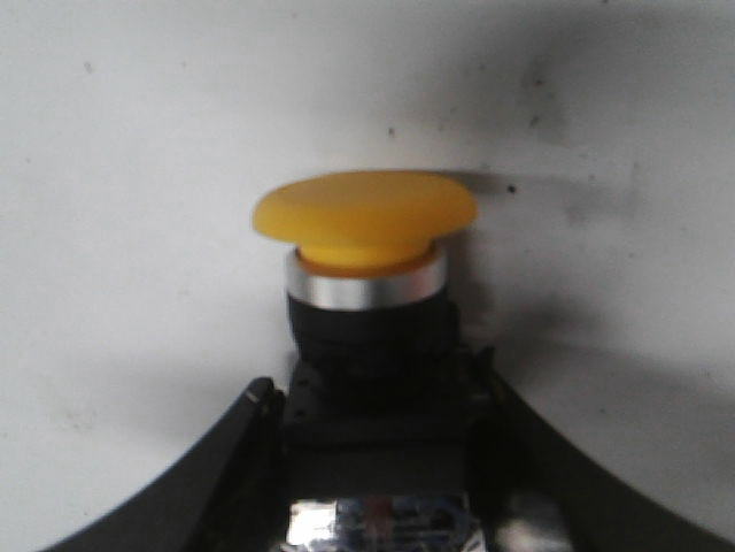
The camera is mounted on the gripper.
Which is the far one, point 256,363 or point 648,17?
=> point 256,363
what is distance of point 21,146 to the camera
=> ~127 millimeters
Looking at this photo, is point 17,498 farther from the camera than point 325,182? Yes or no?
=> yes
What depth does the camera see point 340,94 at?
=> ~113 millimeters
